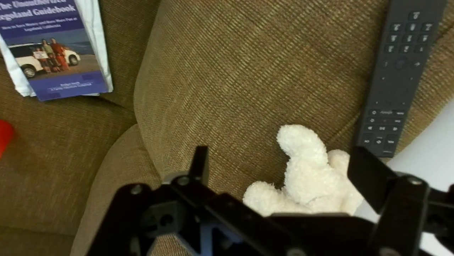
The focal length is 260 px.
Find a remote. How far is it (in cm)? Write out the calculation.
Location: (413, 18)
Edge pixels: (374, 66), (418, 80)
Apparent size = √((418 − 374)² + (80 − 66)²) = 46 px
True size ≈ 4.5 cm
Depth = focal length × true size / apparent size = 260 × 4.5 / 46 = 25.4 cm
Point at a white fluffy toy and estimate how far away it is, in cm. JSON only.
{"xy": [319, 191], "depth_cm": 27.8}
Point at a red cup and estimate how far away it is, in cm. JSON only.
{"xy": [7, 131], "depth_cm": 61.5}
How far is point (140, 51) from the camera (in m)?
0.61
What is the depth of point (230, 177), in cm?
35.6
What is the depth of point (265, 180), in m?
0.35
